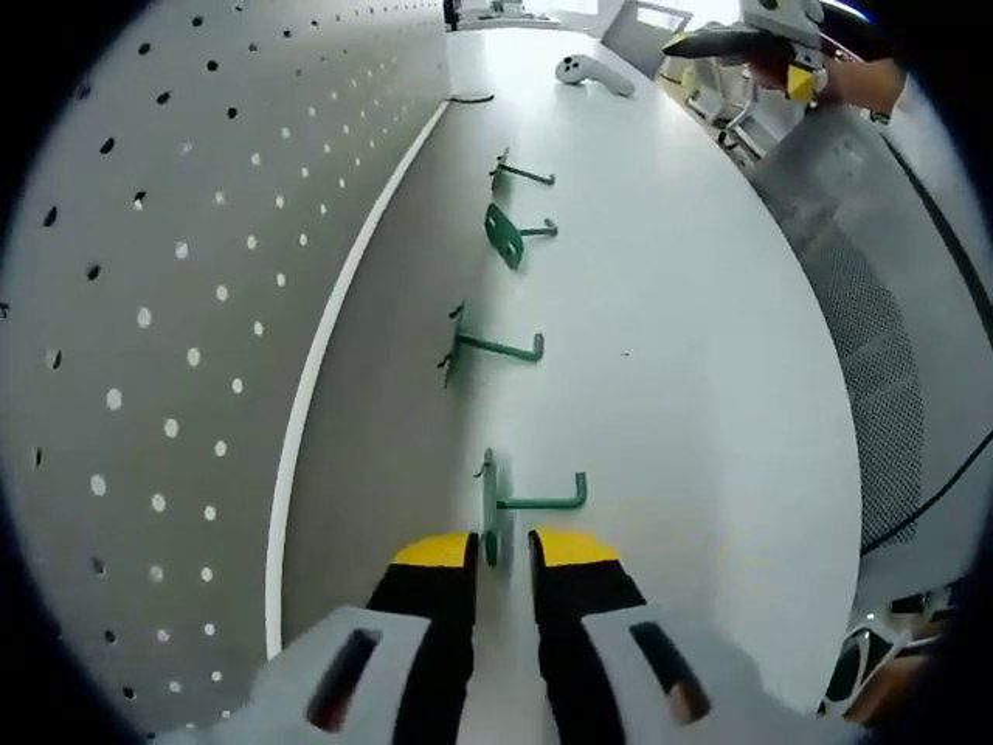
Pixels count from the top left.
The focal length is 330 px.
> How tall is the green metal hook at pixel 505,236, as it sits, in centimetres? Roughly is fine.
2 centimetres
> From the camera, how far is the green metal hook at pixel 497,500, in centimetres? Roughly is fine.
13 centimetres
